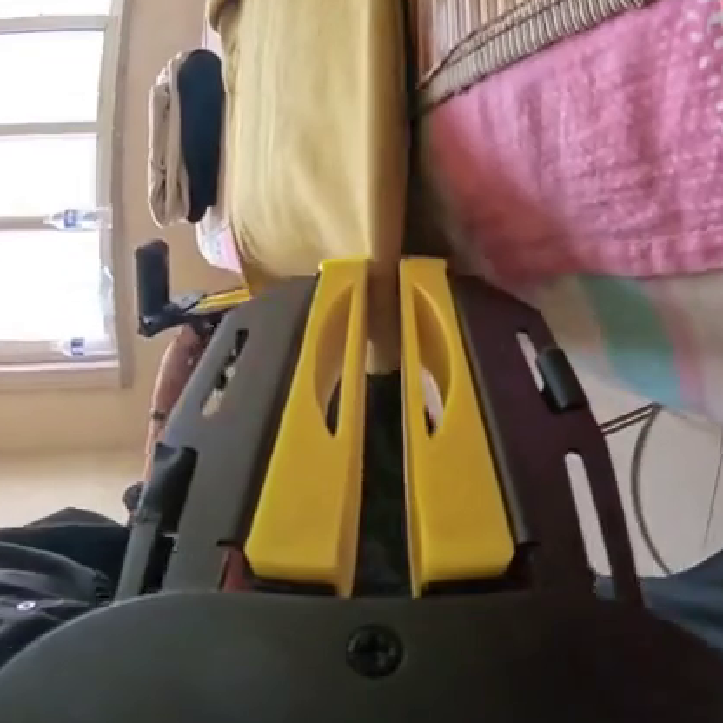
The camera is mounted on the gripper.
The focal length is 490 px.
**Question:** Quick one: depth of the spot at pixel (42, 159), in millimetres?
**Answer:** That's 1562 millimetres.

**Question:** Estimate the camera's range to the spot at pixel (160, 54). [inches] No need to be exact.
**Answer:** I'd say 57 inches.

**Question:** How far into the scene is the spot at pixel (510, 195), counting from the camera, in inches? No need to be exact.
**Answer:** 6 inches, roughly.

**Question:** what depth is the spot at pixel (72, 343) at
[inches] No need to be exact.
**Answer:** 66 inches.

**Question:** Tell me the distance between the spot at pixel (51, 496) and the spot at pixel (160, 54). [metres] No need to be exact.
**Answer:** I'd say 1.58 metres.

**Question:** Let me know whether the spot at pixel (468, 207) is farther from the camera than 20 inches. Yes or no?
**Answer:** no

